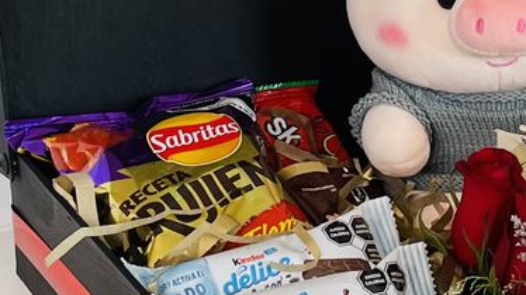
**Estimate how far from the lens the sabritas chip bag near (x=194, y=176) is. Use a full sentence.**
The distance between the camera and the sabritas chip bag near (x=194, y=176) comes out to 4.2 feet.

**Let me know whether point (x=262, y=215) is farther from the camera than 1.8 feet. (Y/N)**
Y.

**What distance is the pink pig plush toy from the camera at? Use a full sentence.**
The camera is separated from the pink pig plush toy by 4.2 feet.

